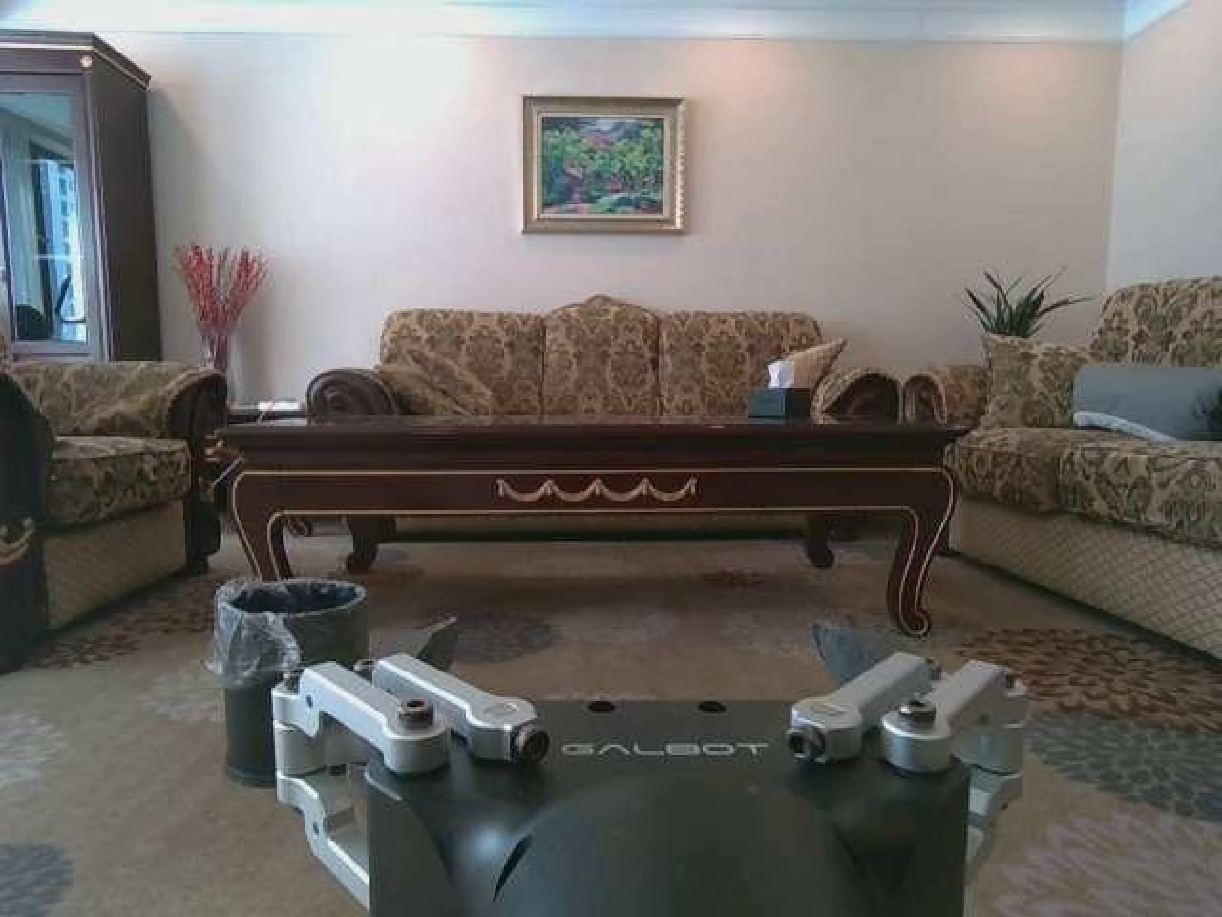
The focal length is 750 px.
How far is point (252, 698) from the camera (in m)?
1.09
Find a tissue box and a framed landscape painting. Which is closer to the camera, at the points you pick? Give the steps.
Tissue box: pixel (770, 402), depth ≈ 199.7 cm
Framed landscape painting: pixel (600, 157), depth ≈ 361.8 cm
Comparison: 199.7 < 361.8
Answer: tissue box
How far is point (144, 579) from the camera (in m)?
2.04
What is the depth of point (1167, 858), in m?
0.93
